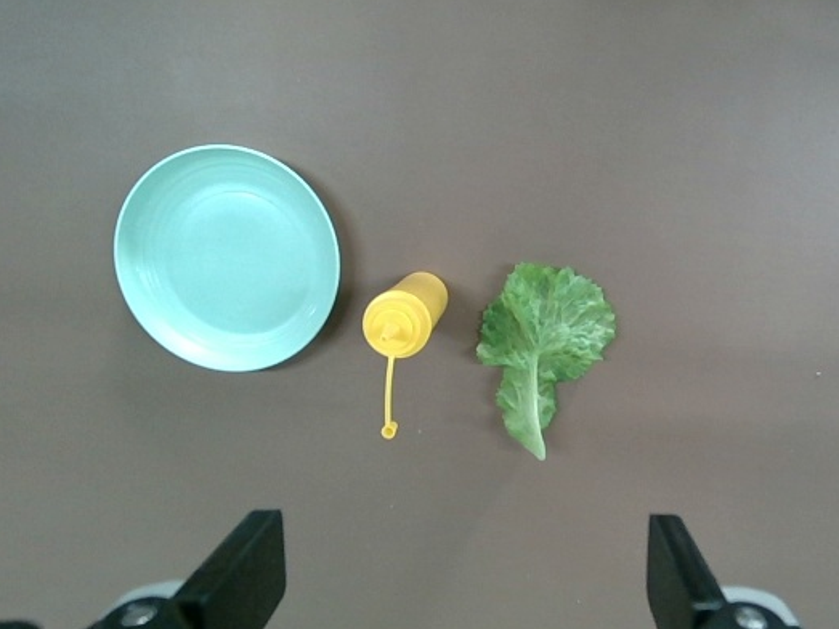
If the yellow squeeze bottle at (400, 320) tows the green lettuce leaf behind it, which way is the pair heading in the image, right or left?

Left.

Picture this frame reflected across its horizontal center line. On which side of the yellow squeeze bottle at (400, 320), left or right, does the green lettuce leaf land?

Right.

